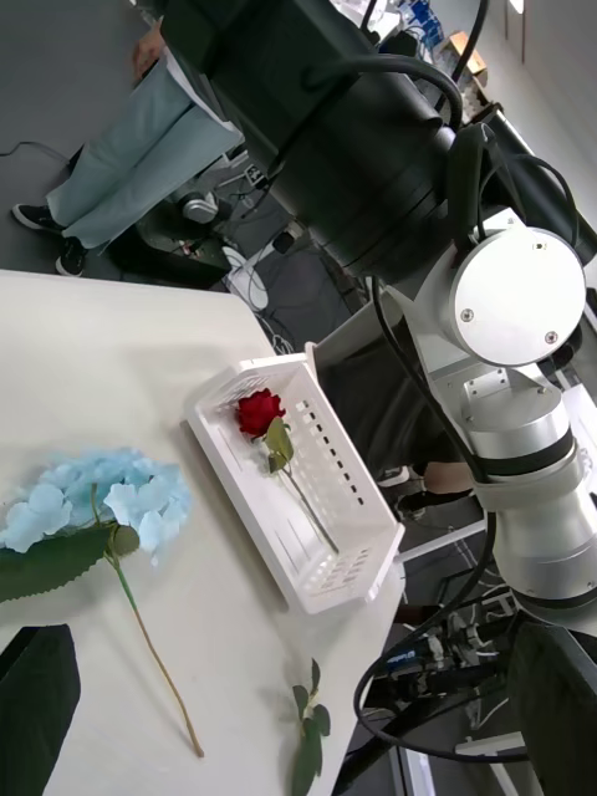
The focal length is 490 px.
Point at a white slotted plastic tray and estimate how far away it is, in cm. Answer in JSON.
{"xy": [361, 522], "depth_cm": 88.4}
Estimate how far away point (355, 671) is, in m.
0.734
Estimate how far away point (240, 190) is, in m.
3.036
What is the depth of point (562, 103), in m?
4.285
